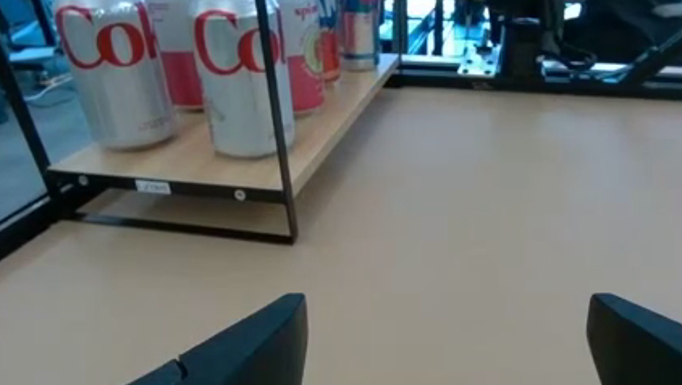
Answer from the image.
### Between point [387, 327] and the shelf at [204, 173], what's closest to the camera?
point [387, 327]

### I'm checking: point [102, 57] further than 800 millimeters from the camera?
no

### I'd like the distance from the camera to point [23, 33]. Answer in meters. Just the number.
3.959

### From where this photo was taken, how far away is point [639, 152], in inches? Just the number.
20.4

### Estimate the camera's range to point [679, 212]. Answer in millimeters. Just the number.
409

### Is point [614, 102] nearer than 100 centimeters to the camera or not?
yes

